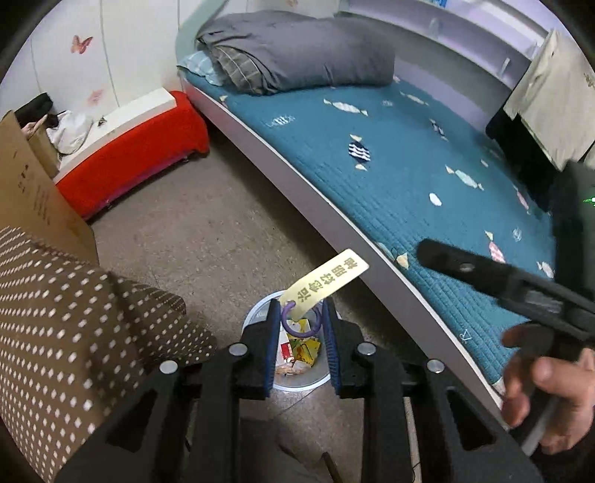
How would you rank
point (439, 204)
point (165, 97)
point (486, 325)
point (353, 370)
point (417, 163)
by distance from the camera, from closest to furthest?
point (353, 370) < point (486, 325) < point (439, 204) < point (417, 163) < point (165, 97)

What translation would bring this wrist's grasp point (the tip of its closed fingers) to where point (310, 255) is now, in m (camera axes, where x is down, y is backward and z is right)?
(-0.006, -0.770, 0.045)

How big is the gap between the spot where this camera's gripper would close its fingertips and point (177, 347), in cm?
15.5

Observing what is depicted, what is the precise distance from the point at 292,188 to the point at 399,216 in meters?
0.299

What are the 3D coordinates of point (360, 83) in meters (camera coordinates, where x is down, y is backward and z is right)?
(-0.794, -0.865, 0.296)

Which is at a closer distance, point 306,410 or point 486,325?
point 486,325

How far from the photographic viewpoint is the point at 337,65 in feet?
2.344

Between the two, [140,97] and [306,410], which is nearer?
[306,410]

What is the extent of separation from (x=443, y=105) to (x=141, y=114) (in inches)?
63.84

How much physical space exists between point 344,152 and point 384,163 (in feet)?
0.383

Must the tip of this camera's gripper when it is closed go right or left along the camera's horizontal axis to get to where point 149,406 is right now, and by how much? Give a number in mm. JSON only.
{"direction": "left", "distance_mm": 45}

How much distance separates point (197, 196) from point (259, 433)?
1.018 m

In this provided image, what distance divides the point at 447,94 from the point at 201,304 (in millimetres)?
1702

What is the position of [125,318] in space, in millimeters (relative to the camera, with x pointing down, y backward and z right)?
(50, -122, -124)

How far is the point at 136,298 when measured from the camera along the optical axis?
0.506 ft

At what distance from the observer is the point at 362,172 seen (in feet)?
1.791

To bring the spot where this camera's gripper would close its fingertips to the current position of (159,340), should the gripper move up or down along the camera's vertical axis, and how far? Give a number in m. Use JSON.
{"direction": "down", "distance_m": 0.047}

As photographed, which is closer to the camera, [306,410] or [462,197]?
[462,197]

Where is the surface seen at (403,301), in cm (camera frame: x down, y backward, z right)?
(12.2, -47.0, 23.7)

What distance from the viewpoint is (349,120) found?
2.217ft

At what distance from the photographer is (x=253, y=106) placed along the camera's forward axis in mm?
660

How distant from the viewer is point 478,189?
608mm

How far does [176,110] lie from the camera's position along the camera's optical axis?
2.569ft

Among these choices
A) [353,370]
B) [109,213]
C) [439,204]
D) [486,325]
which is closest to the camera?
[353,370]

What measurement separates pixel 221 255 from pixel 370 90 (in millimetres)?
1023

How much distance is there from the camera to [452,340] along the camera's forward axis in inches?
14.97

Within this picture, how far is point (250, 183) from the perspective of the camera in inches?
41.37
